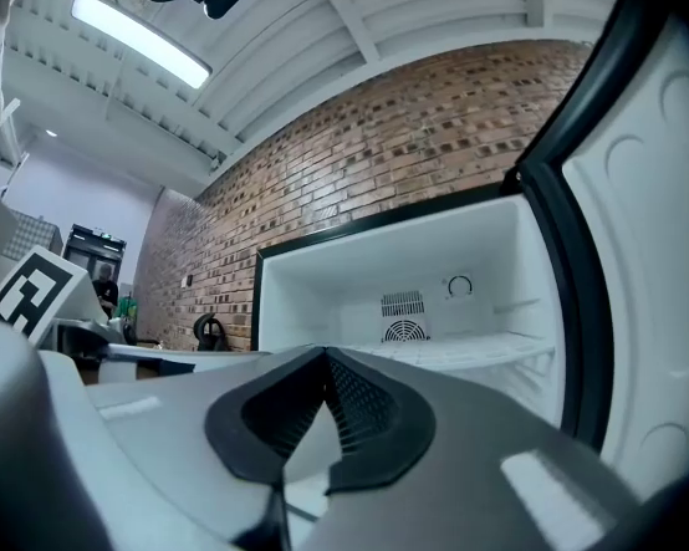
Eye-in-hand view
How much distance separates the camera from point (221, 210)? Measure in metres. Point (221, 210) sits 1.225 m from the camera.
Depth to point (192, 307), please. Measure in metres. From the lens, point (192, 307) is about 1.148 m away.
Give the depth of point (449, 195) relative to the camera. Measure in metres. Looking through the camera, point (449, 195) is about 0.184 m away.
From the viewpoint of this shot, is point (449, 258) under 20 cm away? no
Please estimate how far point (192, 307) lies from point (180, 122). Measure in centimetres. The distance separating point (192, 307) and point (180, 122) is roughly 173.4 cm.
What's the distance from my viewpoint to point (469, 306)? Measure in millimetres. Point (469, 306) is at a depth of 321 mm.
